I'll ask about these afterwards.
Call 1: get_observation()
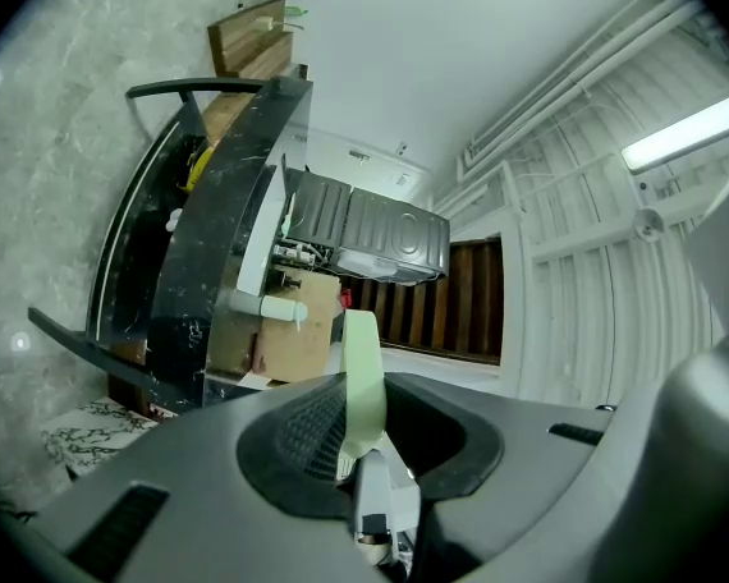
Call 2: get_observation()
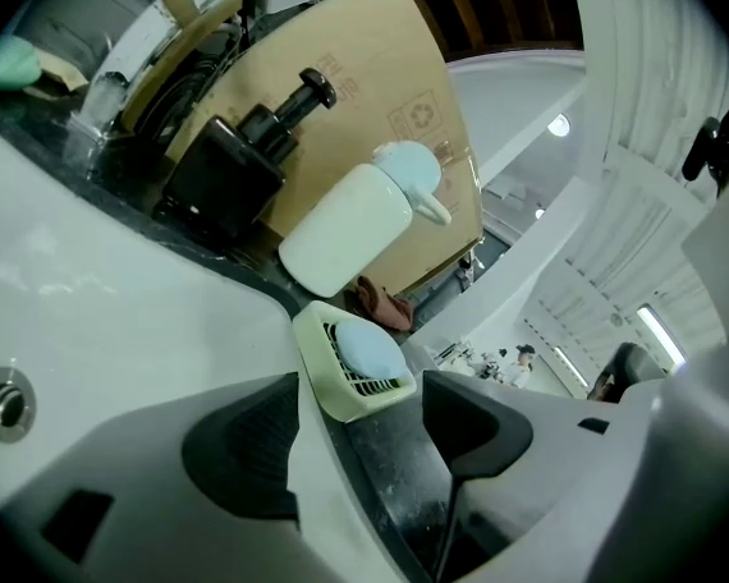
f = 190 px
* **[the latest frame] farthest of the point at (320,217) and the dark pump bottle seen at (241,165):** point at (320,217)
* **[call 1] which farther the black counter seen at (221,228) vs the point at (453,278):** point at (453,278)
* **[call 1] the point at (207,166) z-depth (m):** 0.35
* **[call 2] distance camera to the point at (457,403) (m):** 0.06
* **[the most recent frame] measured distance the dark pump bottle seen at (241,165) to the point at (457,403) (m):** 0.18
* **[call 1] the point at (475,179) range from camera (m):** 2.10
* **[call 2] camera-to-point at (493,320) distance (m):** 1.19
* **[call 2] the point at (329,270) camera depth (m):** 0.19
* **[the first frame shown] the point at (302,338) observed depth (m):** 0.86
